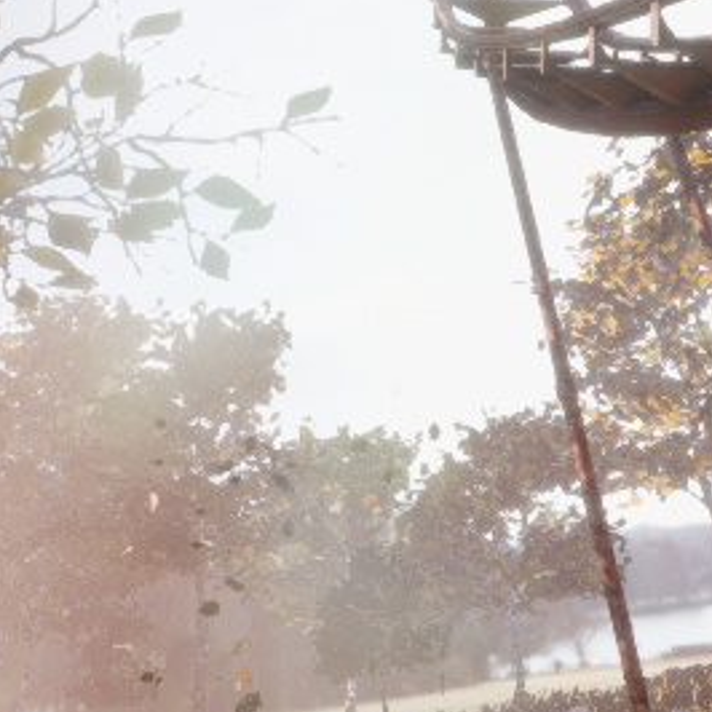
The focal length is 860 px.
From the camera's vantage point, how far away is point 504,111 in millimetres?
9458

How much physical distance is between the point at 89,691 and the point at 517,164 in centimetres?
5934

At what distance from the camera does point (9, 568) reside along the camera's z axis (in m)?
74.2

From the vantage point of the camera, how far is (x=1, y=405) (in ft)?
188

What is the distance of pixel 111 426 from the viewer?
204 feet

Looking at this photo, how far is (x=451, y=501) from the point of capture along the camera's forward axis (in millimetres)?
65822

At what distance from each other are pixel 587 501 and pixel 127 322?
7272 centimetres

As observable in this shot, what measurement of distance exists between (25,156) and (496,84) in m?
5.24

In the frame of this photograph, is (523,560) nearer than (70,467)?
Yes

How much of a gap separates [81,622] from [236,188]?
7004cm

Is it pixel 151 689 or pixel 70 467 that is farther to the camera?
pixel 70 467

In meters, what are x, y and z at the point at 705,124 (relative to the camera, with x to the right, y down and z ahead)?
(3.28, -2.23, 7.85)

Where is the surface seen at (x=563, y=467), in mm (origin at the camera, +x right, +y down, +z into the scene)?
(14210, 6857, 61721)

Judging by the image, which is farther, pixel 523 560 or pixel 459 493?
pixel 459 493

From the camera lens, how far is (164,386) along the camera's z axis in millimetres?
57857

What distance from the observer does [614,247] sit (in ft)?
212

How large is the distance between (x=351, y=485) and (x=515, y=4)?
5389cm

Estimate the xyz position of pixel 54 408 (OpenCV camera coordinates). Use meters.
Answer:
(-25.39, 3.61, 73.57)

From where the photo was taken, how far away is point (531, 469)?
6393 centimetres

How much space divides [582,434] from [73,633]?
7800cm

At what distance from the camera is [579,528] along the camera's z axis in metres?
64.7
